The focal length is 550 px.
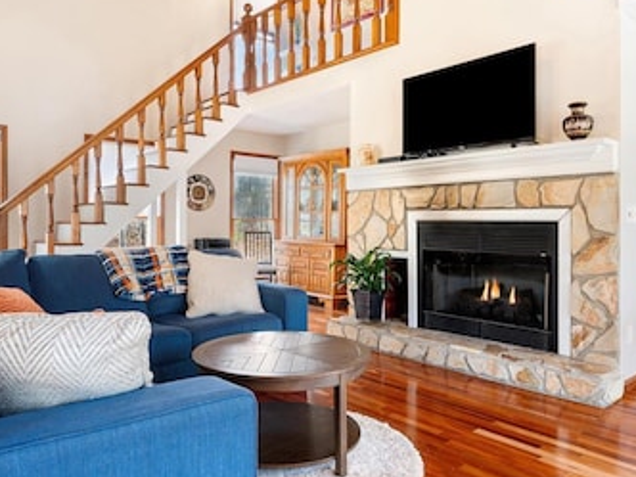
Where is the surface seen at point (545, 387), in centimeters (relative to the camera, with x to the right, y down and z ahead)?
(133, 87, 329)

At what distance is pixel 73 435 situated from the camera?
3.58 feet

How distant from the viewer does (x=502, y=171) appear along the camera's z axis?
12.2ft

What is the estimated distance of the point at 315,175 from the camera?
691 centimetres

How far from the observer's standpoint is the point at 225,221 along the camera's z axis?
696 centimetres

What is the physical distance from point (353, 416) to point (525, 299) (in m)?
1.61

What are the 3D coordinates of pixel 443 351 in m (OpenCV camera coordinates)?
(0.85, 0.77, 3.79)

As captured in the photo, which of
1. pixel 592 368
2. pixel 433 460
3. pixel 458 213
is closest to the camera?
pixel 433 460

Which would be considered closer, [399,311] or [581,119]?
[581,119]

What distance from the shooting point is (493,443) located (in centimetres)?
258

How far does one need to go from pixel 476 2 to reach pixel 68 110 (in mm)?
3938

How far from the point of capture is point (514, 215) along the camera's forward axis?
3702 mm

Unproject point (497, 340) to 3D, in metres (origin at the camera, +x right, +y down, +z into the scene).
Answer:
(1.23, 0.70, 3.83)

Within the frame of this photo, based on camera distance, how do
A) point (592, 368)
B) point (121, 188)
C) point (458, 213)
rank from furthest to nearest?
point (121, 188) > point (458, 213) > point (592, 368)

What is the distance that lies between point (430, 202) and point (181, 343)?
2.21m

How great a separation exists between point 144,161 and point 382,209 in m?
2.28

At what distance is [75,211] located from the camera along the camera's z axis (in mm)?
4739

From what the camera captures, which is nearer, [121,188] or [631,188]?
[631,188]

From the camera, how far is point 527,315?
147 inches

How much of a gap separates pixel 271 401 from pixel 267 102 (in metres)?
3.83

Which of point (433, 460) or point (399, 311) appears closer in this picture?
point (433, 460)

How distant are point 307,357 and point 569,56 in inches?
104

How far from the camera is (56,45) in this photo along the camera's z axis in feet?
17.4
